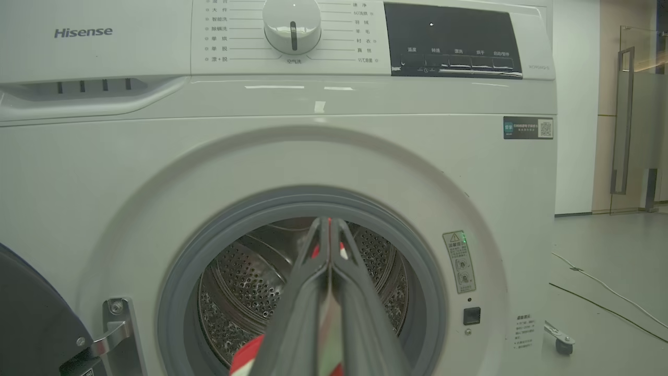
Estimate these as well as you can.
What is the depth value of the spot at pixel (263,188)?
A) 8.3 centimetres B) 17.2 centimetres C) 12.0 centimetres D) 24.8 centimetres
D)
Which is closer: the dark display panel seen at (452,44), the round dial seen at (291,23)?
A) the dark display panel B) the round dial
B)
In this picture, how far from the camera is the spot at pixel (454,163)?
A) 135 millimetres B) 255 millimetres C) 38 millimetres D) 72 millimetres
B)
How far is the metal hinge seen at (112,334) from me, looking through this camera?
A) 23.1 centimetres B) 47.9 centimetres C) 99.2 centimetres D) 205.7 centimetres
A)
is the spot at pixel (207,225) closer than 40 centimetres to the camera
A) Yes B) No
A)
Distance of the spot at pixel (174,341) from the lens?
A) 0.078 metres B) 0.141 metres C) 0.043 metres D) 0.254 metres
D)
